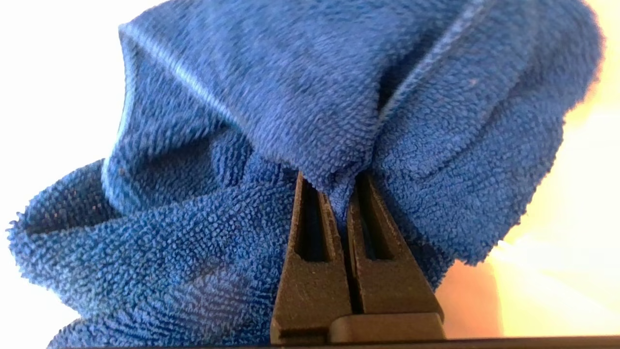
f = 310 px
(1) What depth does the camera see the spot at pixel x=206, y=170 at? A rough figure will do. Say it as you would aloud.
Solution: thirteen centimetres
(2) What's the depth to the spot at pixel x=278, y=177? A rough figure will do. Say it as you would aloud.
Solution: twelve centimetres
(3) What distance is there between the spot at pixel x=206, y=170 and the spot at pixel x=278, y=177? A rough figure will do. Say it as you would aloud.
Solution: three centimetres
